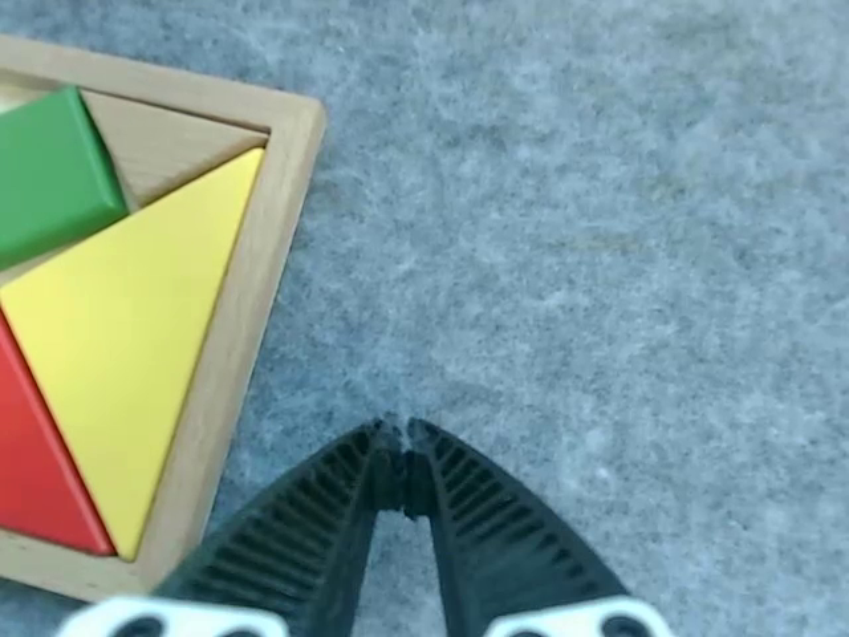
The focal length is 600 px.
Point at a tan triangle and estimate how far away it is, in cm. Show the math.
Position in the image: (163, 149)
Endpoints: (153, 200), (174, 112)
Apparent size = √((174 − 153)² + (200 − 112)²) = 90 px
Physical size ≈ 2.2 cm
Depth = focal length × physical size ÷ apparent size = 600 × 2.2 ÷ 90 = 14.7 cm
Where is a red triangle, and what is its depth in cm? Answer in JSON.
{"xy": [45, 503], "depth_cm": 12.6}
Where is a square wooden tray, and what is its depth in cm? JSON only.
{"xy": [289, 118], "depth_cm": 14.3}
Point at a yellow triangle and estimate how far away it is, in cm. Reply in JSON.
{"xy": [108, 319], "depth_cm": 13.3}
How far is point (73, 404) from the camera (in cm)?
13.0
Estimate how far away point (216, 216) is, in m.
0.138
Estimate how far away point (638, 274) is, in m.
0.143
